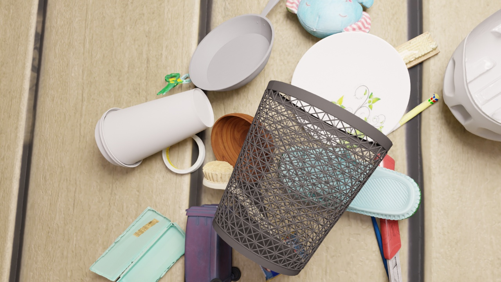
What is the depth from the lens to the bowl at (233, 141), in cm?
73.7
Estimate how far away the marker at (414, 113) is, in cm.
72.2
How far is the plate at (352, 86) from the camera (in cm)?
72.7
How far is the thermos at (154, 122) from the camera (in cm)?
73.8
